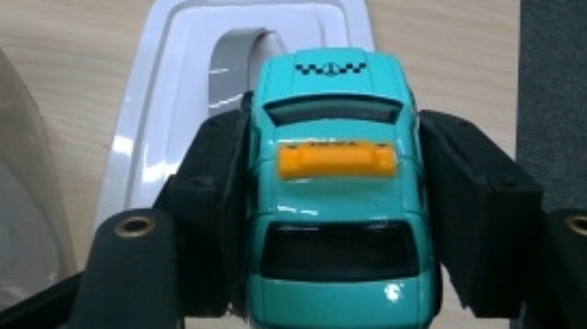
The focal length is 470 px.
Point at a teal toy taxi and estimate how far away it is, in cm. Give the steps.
Location: (342, 267)
Endpoints: (250, 197), (424, 197)
Size in pixels = 424 - 250 = 174 px
True size ≈ 3.2 cm
Depth = focal length × true size / size in pixels = 470 × 3.2 / 174 = 8.6 cm
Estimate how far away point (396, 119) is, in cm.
9.3
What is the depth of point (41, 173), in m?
0.263
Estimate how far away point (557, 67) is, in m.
1.123
